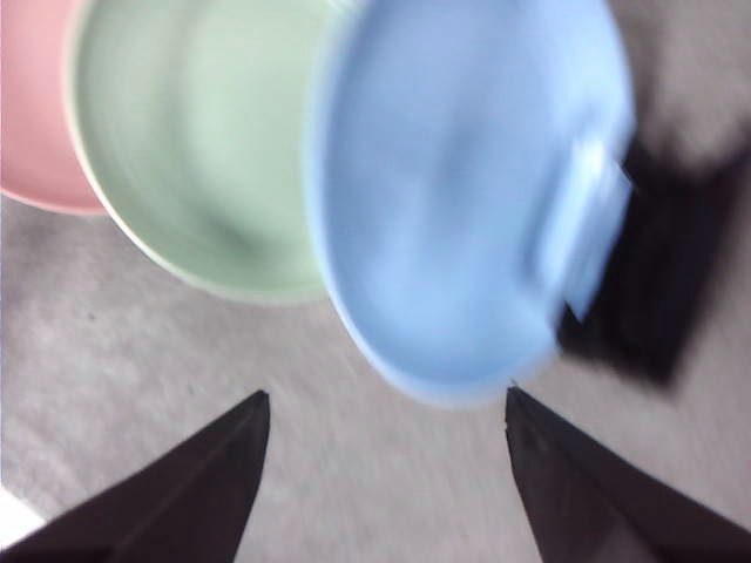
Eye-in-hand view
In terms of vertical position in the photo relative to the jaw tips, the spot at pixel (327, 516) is further down.
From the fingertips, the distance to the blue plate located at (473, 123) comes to 17.0cm.
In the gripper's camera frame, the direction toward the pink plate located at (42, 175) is up.
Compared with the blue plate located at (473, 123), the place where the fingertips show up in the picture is lower.
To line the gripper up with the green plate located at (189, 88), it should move 10.5cm to the left and 6.5cm up.
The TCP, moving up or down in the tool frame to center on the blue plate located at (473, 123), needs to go 5.0cm up.
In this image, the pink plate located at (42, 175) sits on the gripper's left.
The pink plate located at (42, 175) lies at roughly 34.2cm from the camera.
